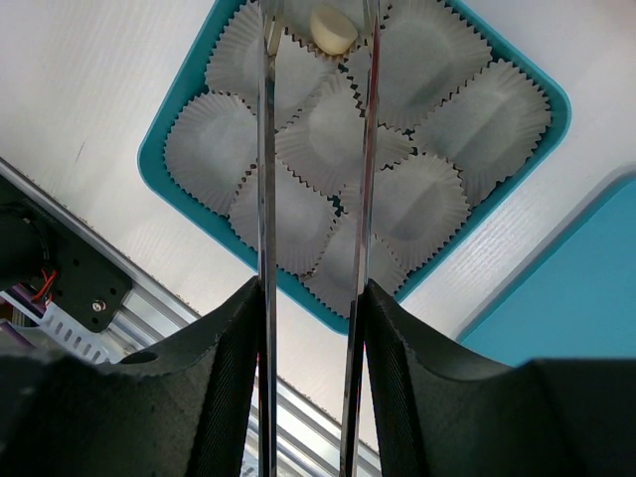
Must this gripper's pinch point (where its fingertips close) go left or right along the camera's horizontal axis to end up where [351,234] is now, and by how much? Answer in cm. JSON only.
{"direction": "right", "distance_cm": 2.4}

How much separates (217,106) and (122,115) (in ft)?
0.28

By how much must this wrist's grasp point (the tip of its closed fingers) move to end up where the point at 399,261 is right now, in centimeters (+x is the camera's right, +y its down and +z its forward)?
(5.4, -0.3, 10.1)

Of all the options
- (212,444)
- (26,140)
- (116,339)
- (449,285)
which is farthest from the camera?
(116,339)

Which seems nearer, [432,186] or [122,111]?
[432,186]

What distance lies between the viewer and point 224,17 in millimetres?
214

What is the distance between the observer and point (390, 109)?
0.787ft

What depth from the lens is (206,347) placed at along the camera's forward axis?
8.3 centimetres

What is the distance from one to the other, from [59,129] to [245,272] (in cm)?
18.5

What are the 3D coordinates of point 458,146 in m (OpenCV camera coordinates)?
(0.089, -0.058, 0.247)

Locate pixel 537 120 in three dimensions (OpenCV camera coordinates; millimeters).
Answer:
(123, -66, 218)

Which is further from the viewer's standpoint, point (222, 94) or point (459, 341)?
point (459, 341)

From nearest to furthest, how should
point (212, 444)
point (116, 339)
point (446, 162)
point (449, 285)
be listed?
point (212, 444) < point (446, 162) < point (449, 285) < point (116, 339)

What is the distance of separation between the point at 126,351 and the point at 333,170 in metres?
0.26

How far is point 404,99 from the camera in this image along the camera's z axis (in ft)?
0.80

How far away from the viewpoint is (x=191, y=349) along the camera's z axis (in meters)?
0.08

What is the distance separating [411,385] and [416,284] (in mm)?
172

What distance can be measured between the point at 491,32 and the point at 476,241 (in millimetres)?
132

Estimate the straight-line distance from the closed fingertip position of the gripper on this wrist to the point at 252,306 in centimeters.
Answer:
3.6

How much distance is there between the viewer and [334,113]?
0.25 m

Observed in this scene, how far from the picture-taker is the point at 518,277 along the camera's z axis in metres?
0.27

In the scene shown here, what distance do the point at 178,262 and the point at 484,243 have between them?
23.7cm

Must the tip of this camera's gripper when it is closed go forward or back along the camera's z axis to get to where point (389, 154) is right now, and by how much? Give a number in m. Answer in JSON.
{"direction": "forward", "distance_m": 0.087}

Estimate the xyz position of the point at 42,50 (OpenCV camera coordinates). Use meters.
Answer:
(-0.205, -0.139, 0.285)

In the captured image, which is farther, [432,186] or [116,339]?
[116,339]

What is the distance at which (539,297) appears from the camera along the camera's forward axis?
270mm

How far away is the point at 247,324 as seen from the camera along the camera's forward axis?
107 mm
